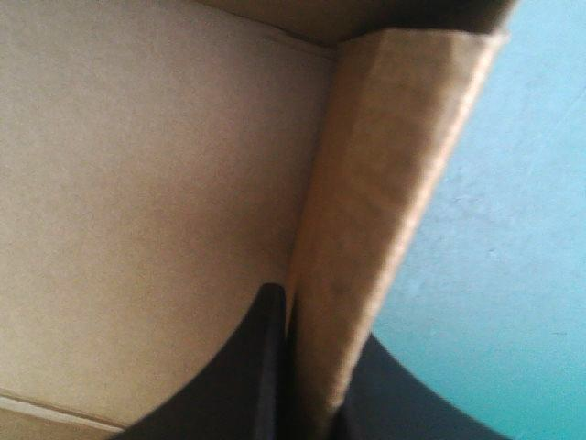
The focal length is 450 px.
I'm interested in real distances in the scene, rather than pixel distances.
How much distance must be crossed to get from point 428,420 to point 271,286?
5.9 centimetres

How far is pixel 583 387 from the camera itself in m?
0.200

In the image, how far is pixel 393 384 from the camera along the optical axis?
7.4cm

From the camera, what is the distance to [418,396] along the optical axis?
0.071 metres

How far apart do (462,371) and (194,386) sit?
0.160 m

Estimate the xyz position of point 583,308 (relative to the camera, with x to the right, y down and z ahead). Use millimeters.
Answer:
(123, 46, 193)

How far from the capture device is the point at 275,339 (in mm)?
91

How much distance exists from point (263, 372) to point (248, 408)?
1.2cm

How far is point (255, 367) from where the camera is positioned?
8.0 centimetres

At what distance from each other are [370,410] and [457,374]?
15.3 cm

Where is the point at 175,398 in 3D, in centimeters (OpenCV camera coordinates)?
(-1.8, 3.1, 7.0)

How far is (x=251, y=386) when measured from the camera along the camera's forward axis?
73 mm

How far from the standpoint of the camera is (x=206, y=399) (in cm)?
7.0

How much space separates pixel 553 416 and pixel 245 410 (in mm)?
196

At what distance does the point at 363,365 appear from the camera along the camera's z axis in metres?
0.080

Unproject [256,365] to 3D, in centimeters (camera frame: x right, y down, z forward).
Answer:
(-0.6, 2.9, 8.0)

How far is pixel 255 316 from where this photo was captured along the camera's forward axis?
9.9 cm
